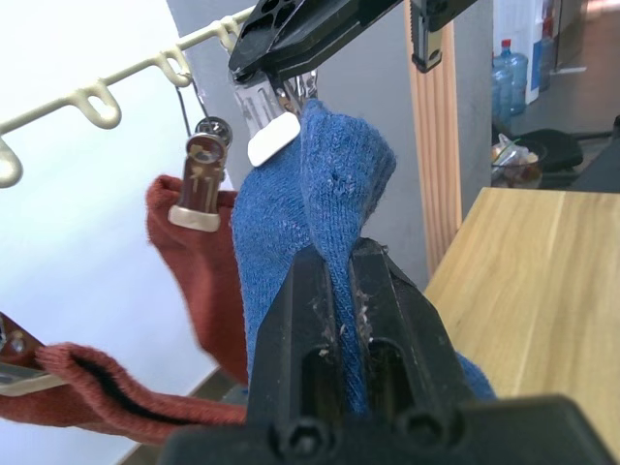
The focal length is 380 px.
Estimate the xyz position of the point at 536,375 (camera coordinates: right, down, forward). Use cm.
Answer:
(16.9, 11.1, 28.7)

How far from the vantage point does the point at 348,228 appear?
8.9 cm

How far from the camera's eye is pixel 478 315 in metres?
0.35

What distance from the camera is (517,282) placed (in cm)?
37.0

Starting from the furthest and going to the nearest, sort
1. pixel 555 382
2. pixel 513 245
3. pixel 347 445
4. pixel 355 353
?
pixel 513 245, pixel 555 382, pixel 355 353, pixel 347 445

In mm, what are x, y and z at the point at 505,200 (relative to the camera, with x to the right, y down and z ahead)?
(234, -37, 463)

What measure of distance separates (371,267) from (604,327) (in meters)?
0.33

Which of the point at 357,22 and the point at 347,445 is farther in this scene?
the point at 357,22

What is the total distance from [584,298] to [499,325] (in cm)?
8.1

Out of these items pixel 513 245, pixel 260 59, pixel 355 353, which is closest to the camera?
pixel 355 353

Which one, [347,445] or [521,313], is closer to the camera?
[347,445]

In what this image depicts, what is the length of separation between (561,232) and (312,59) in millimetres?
379

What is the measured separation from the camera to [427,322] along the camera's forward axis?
68 mm

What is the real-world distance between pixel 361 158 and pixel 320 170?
11 millimetres

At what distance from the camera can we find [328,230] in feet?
0.30

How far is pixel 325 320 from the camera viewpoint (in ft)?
0.23

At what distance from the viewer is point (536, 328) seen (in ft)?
1.06

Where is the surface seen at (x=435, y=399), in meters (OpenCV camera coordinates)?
(0.019, 0.026, 0.058)

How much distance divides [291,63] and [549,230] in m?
0.38

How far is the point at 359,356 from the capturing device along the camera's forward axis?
70 millimetres

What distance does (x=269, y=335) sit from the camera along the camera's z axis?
7.0 cm

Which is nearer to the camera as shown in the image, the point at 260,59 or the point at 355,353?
the point at 355,353

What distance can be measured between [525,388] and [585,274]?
5.78 inches
